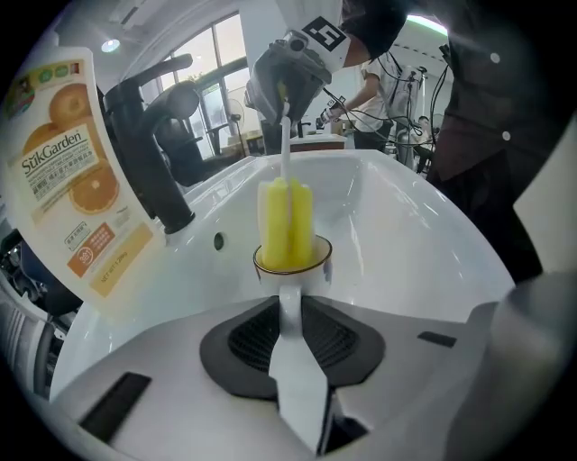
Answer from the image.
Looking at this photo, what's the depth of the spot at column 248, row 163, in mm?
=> Roughly 357 millimetres.
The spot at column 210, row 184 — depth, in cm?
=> Roughly 25.1 centimetres.
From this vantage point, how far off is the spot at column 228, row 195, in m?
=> Roughly 0.201 metres.
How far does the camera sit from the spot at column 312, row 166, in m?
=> Roughly 0.327 metres.
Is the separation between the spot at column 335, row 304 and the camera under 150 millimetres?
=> Yes.
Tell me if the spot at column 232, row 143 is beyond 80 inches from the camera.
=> Yes.
